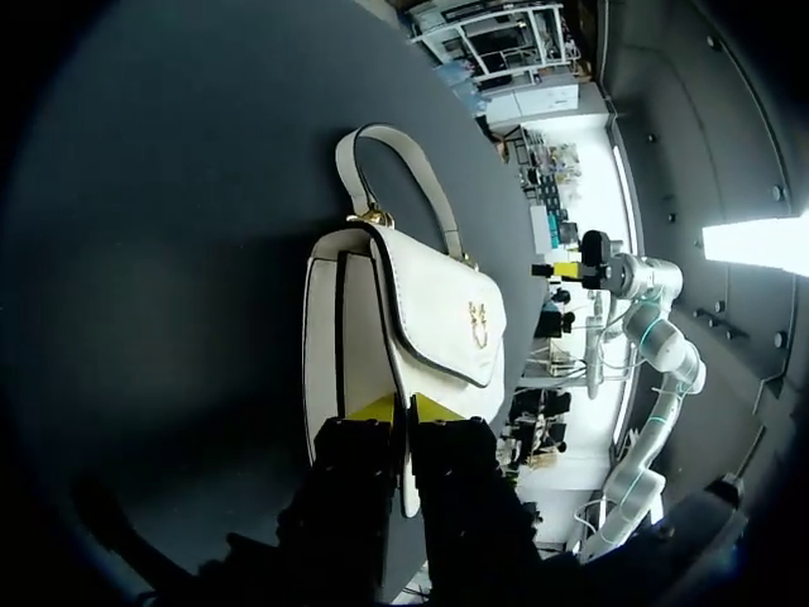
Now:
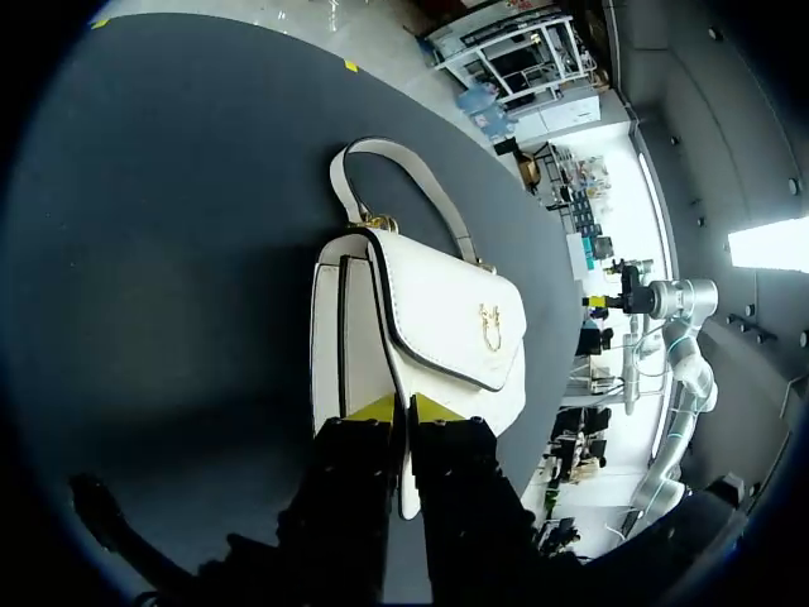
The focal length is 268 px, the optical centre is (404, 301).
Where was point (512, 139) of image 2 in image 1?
[482, 117]
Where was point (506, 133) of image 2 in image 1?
[477, 110]
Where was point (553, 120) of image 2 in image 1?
[527, 104]
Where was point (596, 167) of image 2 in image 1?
[567, 154]
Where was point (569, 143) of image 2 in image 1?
[542, 128]
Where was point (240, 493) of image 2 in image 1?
on the gripper
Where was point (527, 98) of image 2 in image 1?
[504, 79]
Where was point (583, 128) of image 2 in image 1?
[558, 115]
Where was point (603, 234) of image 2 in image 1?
[569, 219]
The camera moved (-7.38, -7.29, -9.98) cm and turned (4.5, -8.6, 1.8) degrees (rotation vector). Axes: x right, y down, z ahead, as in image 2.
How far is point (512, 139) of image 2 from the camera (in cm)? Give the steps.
Match in image 1: (482, 117)
Lens distortion: too large to triangulate
Estimated depth ≈ 330.4 cm
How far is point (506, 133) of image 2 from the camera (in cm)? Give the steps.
Match in image 1: (477, 110)
Lens distortion: too large to triangulate
Estimated depth ≈ 310.3 cm
